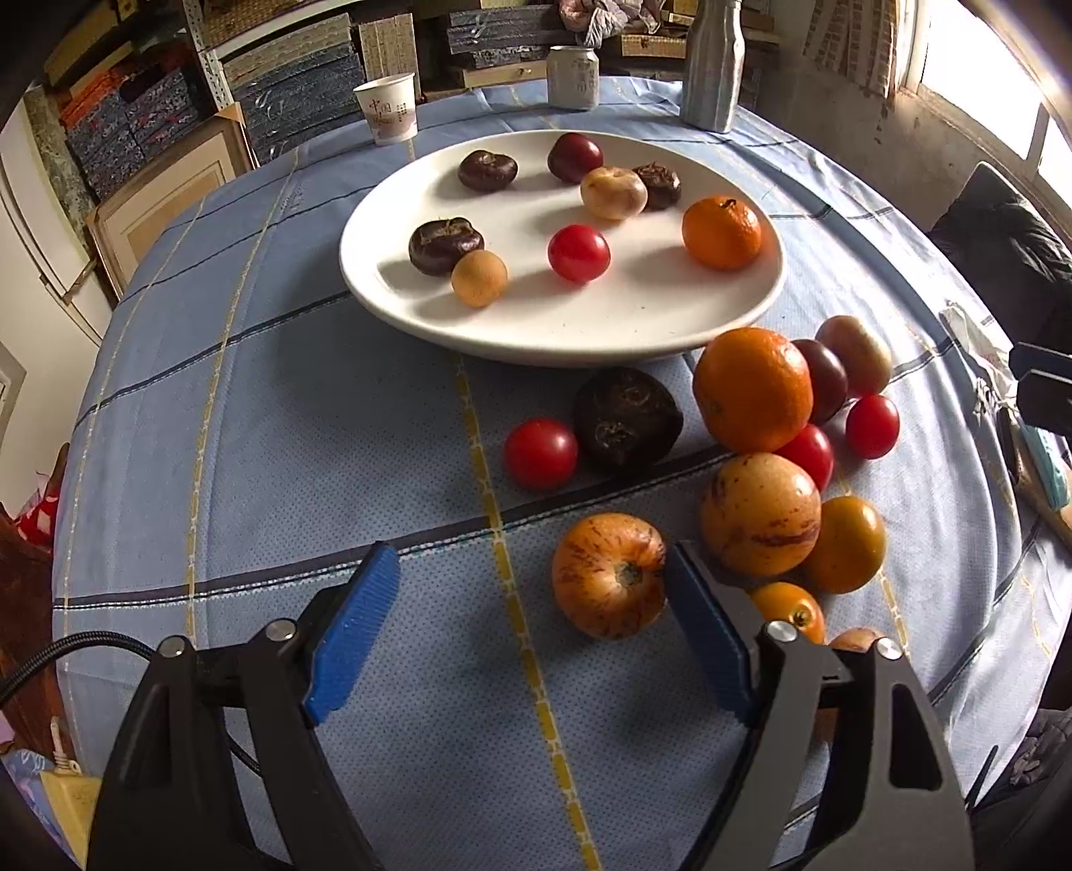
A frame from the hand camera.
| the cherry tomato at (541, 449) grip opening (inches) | 1.0 |
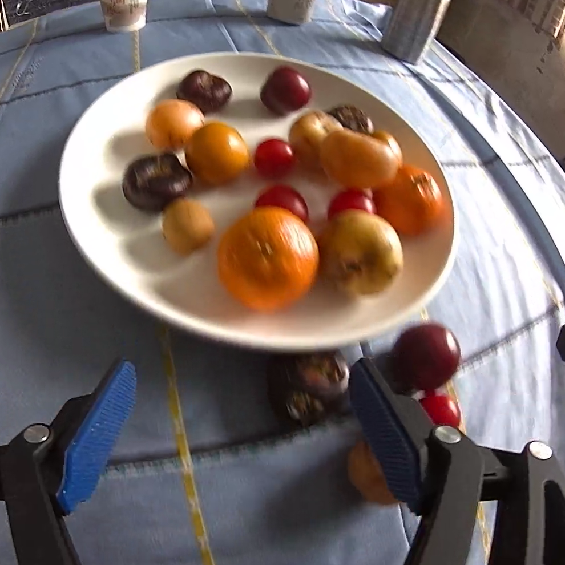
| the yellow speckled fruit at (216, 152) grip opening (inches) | 1.4 |
